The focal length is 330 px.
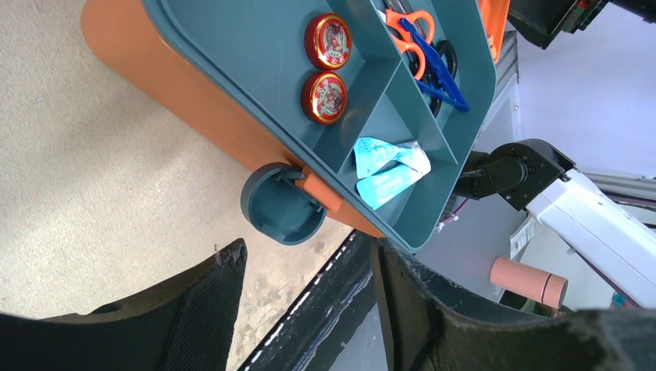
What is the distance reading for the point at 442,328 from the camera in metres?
0.071

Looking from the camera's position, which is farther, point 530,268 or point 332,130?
point 530,268

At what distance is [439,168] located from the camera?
0.813 feet

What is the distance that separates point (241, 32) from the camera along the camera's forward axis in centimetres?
13.4

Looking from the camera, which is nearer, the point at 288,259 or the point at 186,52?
the point at 186,52

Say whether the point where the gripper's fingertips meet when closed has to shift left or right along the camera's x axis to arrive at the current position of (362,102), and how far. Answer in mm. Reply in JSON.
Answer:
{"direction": "right", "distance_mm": 23}

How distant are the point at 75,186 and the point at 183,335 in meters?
0.161

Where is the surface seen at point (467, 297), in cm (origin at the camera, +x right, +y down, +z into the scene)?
(3.4, 2.7, 8.3)

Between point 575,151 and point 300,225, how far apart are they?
67.3 centimetres

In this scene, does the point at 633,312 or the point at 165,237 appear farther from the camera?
the point at 165,237

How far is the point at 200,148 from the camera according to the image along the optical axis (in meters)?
0.237

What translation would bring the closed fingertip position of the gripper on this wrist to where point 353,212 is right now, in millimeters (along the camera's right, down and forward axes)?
(19, -12, 31)

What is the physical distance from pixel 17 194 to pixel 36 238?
0.027 m

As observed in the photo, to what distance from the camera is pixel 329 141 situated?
0.555ft

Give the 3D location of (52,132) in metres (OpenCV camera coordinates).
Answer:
(-0.152, -0.031, 0.179)

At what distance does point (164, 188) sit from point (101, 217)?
4.0 centimetres

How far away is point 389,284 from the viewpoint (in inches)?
5.03

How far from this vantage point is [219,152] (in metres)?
0.248

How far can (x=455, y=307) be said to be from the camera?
0.074m

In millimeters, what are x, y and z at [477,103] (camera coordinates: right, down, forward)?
(112, -66, 256)

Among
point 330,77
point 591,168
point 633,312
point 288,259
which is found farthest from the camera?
point 591,168

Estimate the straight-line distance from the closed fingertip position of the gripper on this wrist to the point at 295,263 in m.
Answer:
0.189

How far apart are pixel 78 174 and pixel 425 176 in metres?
0.225

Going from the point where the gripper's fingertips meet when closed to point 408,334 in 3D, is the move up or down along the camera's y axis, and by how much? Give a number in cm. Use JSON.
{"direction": "down", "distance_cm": 2.0}

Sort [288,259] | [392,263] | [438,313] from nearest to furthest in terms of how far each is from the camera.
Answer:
[438,313], [392,263], [288,259]

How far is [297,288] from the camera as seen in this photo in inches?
13.31

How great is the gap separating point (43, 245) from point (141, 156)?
0.235 feet
